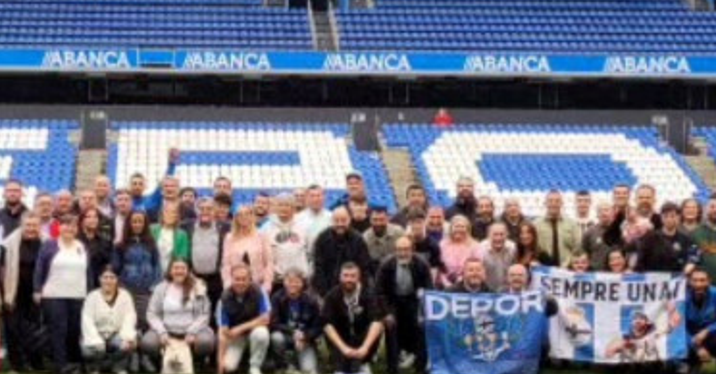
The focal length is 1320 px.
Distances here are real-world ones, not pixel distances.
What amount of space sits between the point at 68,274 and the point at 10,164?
22765 mm

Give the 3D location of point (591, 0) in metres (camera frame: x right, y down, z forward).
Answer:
(7.24, -5.77, 42.22)

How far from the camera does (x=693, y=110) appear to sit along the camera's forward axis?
40409 millimetres

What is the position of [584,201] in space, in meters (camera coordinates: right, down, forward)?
(2.30, 0.15, 13.75)

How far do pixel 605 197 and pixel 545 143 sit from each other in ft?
10.9

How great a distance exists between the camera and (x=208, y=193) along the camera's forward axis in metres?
31.7

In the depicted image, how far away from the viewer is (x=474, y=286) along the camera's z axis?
12350mm

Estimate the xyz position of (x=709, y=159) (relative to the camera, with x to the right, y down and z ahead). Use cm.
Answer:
(980, -76, 3809)

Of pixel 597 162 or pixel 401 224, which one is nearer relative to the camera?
pixel 401 224

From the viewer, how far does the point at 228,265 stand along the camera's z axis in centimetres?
1235

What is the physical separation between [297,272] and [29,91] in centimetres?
2732

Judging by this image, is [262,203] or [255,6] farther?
[255,6]

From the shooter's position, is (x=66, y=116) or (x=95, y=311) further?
(x=66, y=116)

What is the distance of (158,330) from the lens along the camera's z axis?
481 inches

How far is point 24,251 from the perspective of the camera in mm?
11945

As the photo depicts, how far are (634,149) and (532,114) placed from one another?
11.4ft

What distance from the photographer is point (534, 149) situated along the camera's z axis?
121 ft

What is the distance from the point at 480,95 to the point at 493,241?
2744 centimetres

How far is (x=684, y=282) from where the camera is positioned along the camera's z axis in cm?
1262

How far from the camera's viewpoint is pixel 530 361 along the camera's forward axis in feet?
40.8

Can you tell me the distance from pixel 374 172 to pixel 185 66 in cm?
612
